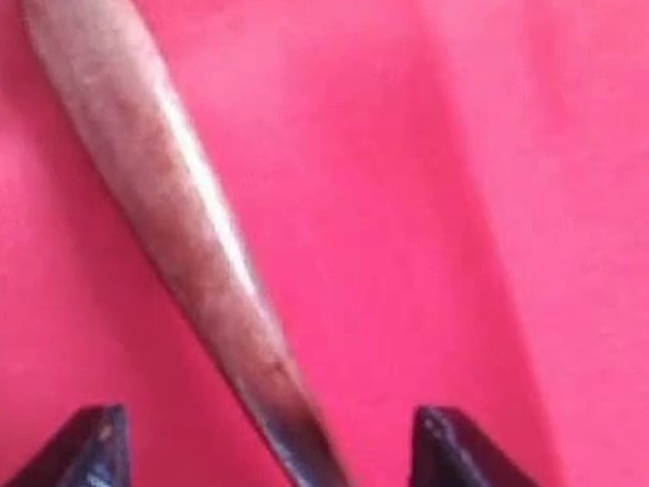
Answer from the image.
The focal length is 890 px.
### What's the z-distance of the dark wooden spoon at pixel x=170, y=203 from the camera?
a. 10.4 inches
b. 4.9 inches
b. 4.9 inches

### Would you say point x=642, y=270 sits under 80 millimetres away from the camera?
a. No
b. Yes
a. No

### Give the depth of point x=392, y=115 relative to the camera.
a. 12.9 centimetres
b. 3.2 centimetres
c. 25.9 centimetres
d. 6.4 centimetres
a. 12.9 centimetres

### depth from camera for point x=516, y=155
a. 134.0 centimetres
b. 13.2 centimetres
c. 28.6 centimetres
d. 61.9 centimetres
b. 13.2 centimetres

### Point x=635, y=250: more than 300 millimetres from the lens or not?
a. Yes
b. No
b. No

